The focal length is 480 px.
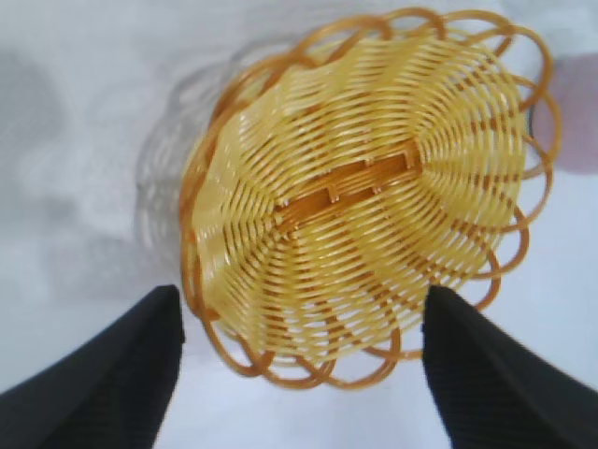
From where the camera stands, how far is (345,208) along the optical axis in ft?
0.697

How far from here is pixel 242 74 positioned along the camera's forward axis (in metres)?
0.189

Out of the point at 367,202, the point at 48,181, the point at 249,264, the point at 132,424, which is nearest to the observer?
the point at 132,424

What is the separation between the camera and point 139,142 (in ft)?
0.592

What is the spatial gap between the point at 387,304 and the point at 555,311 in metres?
0.184

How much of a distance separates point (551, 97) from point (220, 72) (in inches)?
7.57

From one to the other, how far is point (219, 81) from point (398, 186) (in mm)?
91

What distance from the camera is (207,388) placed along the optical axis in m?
0.207

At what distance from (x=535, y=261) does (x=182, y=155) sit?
239 millimetres

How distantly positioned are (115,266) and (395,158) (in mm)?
127

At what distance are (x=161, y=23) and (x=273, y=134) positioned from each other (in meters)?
0.057

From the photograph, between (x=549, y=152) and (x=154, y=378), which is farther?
(x=549, y=152)

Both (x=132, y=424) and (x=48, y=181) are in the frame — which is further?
(x=48, y=181)

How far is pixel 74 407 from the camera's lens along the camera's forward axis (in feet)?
0.230

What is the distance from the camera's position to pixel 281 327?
19.0 centimetres

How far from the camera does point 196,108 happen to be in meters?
0.189

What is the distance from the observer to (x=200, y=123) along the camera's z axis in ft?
0.624

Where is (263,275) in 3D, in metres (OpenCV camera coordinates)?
(-0.016, 0.025, 0.192)

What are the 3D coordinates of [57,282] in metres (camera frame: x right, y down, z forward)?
(-0.088, 0.025, 0.173)

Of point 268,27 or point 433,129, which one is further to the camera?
point 433,129

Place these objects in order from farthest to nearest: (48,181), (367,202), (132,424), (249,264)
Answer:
1. (367,202)
2. (249,264)
3. (48,181)
4. (132,424)

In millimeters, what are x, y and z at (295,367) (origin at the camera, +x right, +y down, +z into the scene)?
(-4, 71, 222)

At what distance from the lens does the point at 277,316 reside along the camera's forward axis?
0.190m
